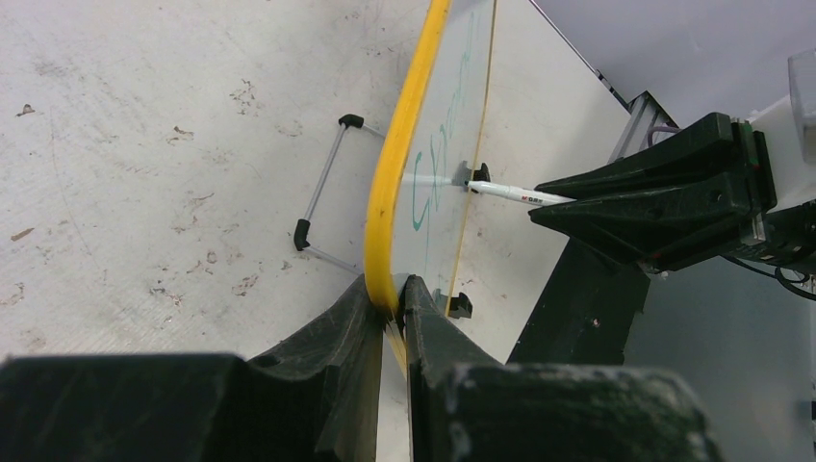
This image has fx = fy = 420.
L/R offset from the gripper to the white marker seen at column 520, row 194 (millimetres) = right: 84
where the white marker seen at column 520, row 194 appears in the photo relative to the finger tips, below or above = above
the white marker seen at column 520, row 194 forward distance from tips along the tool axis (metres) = 0.13
